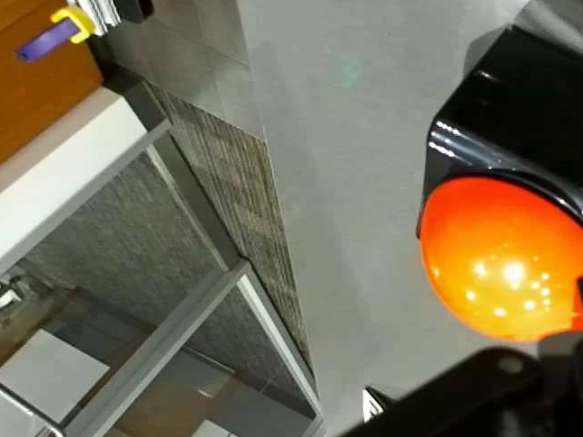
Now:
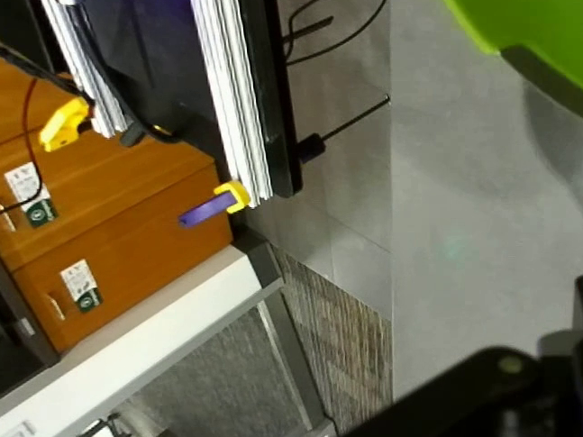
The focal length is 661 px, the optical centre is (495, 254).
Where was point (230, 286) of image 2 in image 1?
[111, 131]
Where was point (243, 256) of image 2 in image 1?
[120, 98]
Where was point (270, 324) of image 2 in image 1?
[165, 170]
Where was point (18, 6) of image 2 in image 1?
out of view
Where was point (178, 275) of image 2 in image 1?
[49, 123]
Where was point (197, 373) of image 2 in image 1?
[96, 227]
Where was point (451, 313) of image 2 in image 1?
[322, 131]
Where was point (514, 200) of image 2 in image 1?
[360, 7]
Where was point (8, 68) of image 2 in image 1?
out of view
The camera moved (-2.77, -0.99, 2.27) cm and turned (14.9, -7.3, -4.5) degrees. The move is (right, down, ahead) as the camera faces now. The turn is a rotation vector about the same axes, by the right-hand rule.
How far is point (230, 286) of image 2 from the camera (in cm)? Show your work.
Same point in image 1: (111, 131)
Lens distortion: small
Without the rotation = (111, 131) rotated by (-14.9, 7.3, 4.5) degrees = (226, 282)
Disparity in x = 226 − 230 = -4 px, too small to triangulate
Depth ≈ 248.0 cm
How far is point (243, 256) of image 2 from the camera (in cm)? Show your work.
Same point in image 1: (120, 98)
Lens distortion: small
Without the rotation = (120, 98) rotated by (-14.9, 7.3, 4.5) degrees = (239, 254)
Disparity in x = 239 − 243 = -4 px, too small to triangulate
Depth ≈ 248.7 cm
